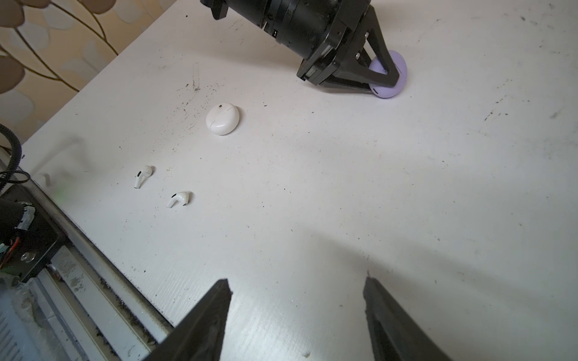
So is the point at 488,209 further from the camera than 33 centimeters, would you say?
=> nope
